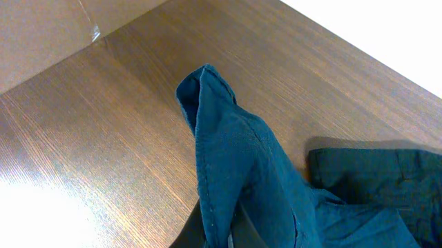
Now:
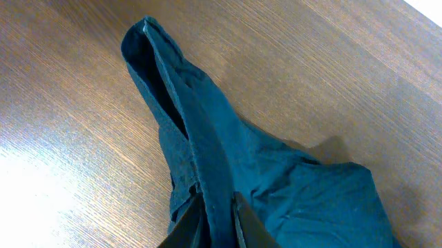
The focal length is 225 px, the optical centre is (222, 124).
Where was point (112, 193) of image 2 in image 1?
[160, 223]
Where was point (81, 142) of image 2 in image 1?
[141, 178]
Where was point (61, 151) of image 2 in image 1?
[126, 183]
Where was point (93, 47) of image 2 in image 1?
[160, 106]
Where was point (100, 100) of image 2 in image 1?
[160, 146]
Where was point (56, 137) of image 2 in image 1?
[123, 171]
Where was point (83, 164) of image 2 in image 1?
[141, 196]
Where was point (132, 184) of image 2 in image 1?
[178, 218]
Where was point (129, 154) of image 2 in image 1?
[178, 192]
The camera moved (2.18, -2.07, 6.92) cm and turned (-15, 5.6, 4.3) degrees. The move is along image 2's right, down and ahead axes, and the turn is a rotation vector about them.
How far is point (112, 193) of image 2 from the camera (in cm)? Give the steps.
Same point in image 1: (160, 223)
Lens distortion: small
Corrected for the turn = (160, 223) rotated by (15, -5.6, -4.3) degrees = (147, 165)
Parallax in x = 147 - 112 = 35 px
Pixels from centre = 147 - 222 = -75 px
Depth = (focal length × move right - pixels from centre × move ahead) / parallax = (225 × 2.18 - (-75) × 6.92) / 35 = (490.5 - (-519)) / 35 = 1009.5 / 35 = 28.8 cm
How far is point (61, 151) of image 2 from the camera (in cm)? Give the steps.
Same point in image 1: (126, 183)
Lens distortion: small
Corrected for the turn = (126, 183) rotated by (15, -5.6, -4.3) degrees = (106, 132)
Parallax in x = 106 - 61 = 45 px
Pixels from centre = 106 - 222 = -116 px
Depth = (focal length × move right - pixels from centre × move ahead) / parallax = (225 × 2.18 - (-116) × 6.92) / 45 = (490.5 - (-802.72)) / 45 = 1293.22 / 45 = 28.7 cm
